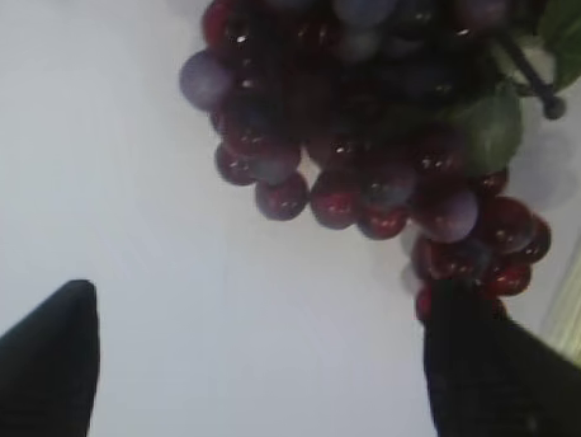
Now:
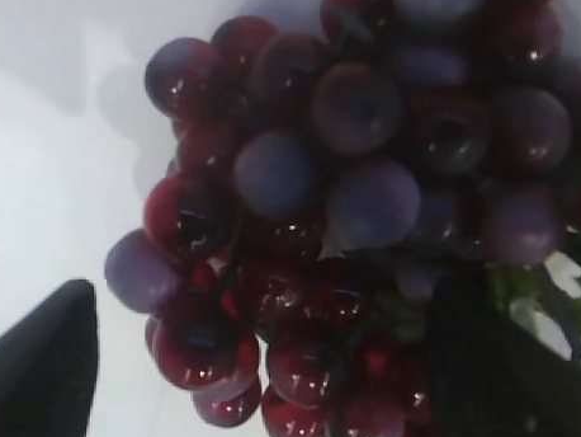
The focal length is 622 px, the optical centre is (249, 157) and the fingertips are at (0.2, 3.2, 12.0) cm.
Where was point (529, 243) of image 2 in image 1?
[490, 10]
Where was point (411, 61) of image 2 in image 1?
out of view
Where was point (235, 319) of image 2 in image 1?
[277, 109]
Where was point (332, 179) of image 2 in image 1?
out of view
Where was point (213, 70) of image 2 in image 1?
out of view
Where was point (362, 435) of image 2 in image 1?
[382, 187]
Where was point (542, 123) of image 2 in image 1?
out of view
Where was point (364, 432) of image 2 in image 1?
[383, 184]
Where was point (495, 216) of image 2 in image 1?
out of view
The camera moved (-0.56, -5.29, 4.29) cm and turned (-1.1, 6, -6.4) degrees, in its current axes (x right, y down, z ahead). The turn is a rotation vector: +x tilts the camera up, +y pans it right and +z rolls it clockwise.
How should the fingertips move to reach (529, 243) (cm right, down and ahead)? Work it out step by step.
Match in image 1: (490, 10)
Lens distortion: small
With the camera's turn undone = (490, 10) rotated by (1.1, -6, 6.4) degrees = (434, 26)
Parallax in y = 26 - 243 = -217 px
Pixels from centre = 26 - 157 = -131 px
Depth = (focal length * move down - pixels from centre * move ahead) / parallax = (622 * (-5.29) - (-131) * 4.29) / (-217) = (-3290.38 - (-561.99)) / (-217) = -2728.39 / (-217) = 12.6 cm
Right of the camera = (x - centre x) * depth / focal length = (529 - 249) * 12.6 / 622 = 5.7 cm
Down from the camera = (y - centre y) * depth / focal length = (243 - 157) * 12.6 / 622 = 1.7 cm
Offset = (right, down, depth) - fingertips = (5.7, 1.7, 12.6) - (0.2, 3.2, 12.0) = (5.5, -1.5, 0.6) cm
Would the fingertips close on that exact spot? no
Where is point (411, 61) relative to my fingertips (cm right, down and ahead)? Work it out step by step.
Match in image 1: out of view, so can't triangulate
Depth by eye ≈ 12.3 cm
Right of the camera = (x - centre x) * depth / focal length = (411 - 249) * 12.3 / 622 = 3.2 cm
Down from the camera = (y - centre y) * depth / focal length = (61 - 157) * 12.3 / 622 = -1.9 cm
Offset = (right, down, depth) - fingertips = (3.2, -1.9, 12.3) - (0.2, 3.2, 12.0) = (3.0, -5.1, 0.3) cm
Would the fingertips close on that exact spot? no
